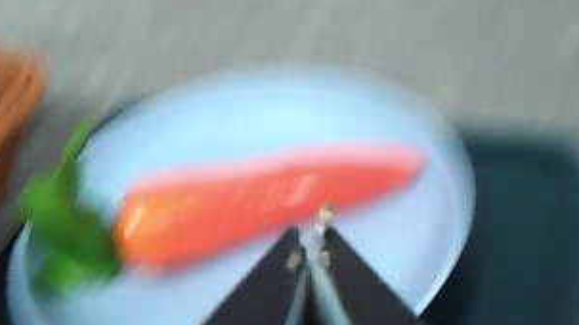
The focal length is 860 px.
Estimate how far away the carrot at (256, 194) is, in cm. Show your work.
Real size ≈ 14.5 cm
Opposite edges: (114, 235), (415, 149)
Size in pixels = √((415 - 114)² + (235 - 149)²) = 313 px
Depth = focal length · real size / size in pixels = 860 · 14.5 / 313 = 39.8 cm
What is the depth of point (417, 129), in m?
0.411
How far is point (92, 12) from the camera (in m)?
0.611
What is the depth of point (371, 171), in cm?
39.8
